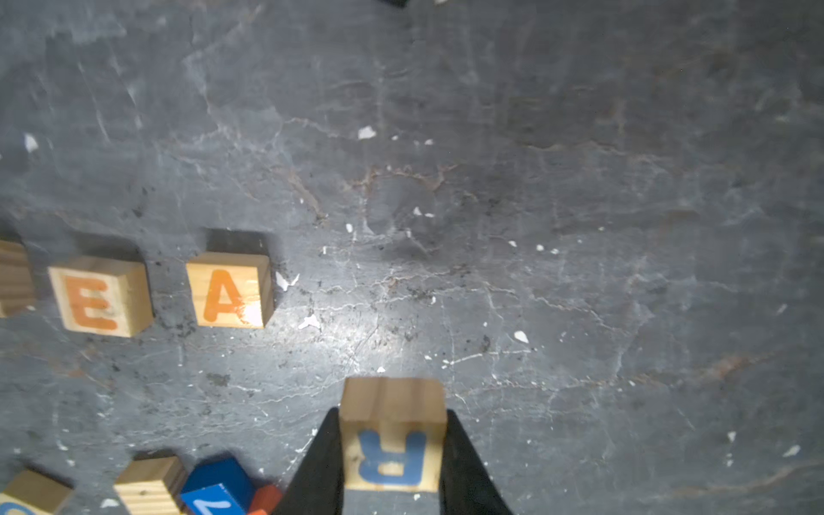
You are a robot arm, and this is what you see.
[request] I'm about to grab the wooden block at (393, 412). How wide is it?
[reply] 29mm.
